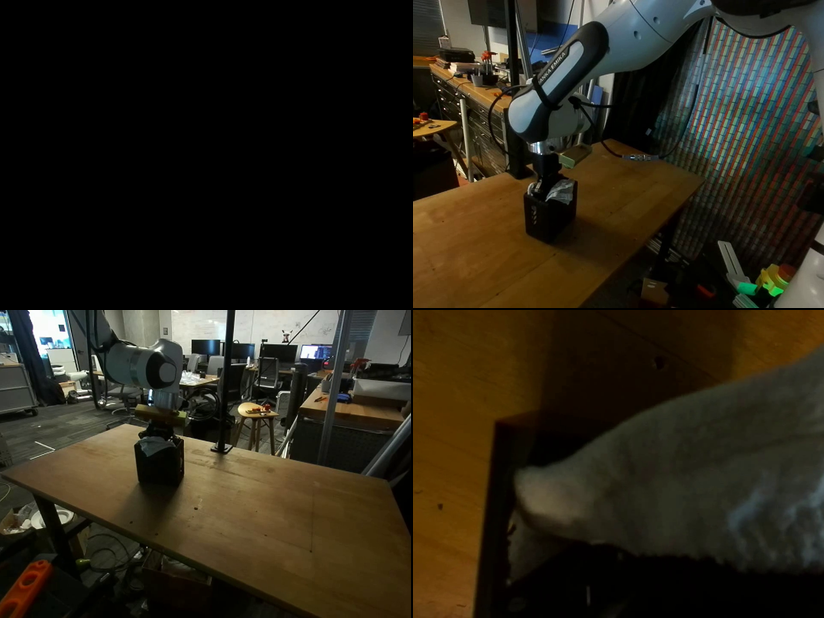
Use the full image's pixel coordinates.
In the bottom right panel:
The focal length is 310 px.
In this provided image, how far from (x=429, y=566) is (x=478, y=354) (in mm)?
152

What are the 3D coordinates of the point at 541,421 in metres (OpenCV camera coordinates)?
(-0.052, -0.029, 0.214)

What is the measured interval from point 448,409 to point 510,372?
0.152 ft

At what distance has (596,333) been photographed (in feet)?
0.681

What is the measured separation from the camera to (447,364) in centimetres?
19.8

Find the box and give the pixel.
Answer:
(487, 523)

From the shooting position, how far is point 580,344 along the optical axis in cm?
20.8

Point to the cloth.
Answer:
(683, 481)

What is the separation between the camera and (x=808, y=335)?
22.9 centimetres

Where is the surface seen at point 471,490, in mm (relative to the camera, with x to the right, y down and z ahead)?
(-101, 19, 216)

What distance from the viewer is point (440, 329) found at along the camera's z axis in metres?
0.194

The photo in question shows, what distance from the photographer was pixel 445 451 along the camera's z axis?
20.9 cm

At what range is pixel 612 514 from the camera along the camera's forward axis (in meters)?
0.109

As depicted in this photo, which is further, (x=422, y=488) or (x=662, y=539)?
(x=422, y=488)

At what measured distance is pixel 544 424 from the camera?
214 mm

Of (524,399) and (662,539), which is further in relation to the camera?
(524,399)

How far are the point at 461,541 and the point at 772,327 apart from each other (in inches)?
10.54

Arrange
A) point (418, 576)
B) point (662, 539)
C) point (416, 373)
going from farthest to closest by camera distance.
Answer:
point (418, 576)
point (416, 373)
point (662, 539)

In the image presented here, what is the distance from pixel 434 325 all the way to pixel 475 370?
0.110ft
